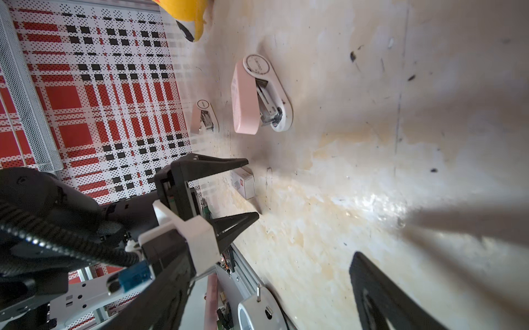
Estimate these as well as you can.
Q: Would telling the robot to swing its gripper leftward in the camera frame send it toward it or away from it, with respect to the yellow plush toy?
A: Toward it.
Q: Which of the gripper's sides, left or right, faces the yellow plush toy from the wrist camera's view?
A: Left.
